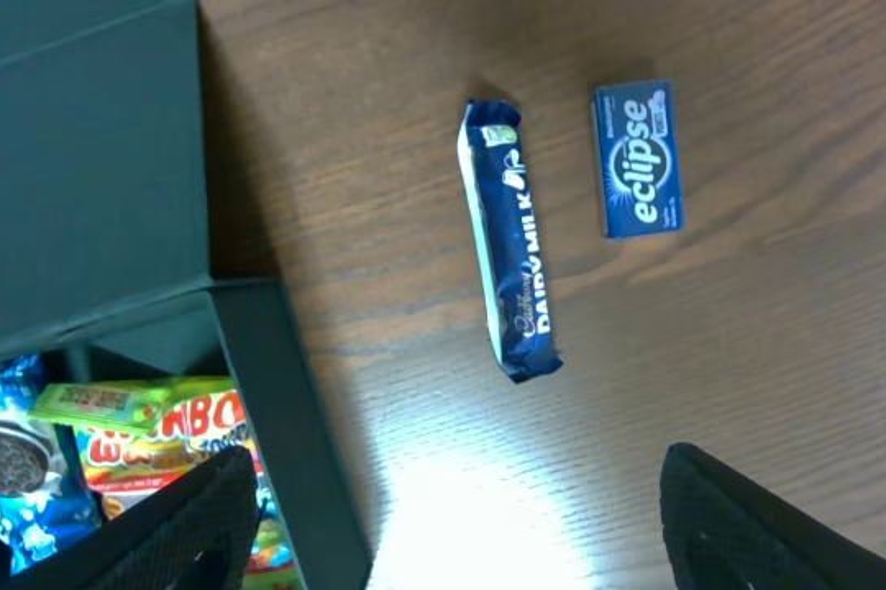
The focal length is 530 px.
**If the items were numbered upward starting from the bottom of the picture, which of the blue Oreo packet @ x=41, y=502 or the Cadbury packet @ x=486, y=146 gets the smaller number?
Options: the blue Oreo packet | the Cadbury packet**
the blue Oreo packet

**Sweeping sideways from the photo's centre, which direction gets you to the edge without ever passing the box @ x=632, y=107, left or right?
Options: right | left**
left

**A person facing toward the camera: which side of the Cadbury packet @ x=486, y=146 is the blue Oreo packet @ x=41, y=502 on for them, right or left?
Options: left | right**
right

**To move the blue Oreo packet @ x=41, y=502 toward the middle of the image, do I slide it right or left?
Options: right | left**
right

